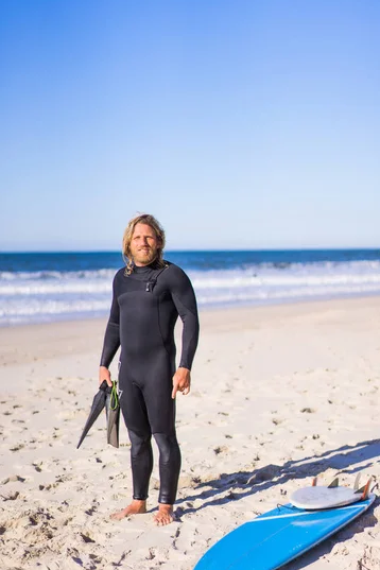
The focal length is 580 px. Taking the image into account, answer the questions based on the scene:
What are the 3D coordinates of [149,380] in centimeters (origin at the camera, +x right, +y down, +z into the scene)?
(-25, 58, 353)

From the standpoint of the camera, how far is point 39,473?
4.55 metres

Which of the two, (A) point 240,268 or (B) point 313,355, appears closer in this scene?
(B) point 313,355

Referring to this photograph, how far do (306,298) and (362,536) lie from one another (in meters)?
16.2

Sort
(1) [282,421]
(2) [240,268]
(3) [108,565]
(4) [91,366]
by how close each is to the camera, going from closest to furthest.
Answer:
(3) [108,565] → (1) [282,421] → (4) [91,366] → (2) [240,268]

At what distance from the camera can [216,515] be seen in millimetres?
3728

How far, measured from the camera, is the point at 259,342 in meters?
10.6

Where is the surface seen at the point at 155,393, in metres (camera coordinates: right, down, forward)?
(-0.21, 0.65, 3.52)

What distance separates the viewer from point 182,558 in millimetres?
3173

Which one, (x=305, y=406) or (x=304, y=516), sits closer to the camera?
(x=304, y=516)

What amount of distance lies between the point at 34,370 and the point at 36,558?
5559mm

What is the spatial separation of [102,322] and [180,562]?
10306 millimetres

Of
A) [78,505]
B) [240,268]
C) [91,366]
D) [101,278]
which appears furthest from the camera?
[240,268]

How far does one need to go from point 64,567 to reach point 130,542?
0.44 m

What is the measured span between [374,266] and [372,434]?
1467 inches

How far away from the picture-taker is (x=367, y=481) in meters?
3.98

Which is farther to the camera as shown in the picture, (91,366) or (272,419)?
(91,366)

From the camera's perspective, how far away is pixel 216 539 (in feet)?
11.1

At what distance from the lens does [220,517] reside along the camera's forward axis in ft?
12.1

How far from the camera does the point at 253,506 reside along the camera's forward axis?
3.85 metres

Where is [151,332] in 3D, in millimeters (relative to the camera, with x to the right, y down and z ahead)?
(-235, 291, 3539)

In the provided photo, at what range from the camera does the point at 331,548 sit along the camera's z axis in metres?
3.25

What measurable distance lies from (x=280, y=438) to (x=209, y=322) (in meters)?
7.94
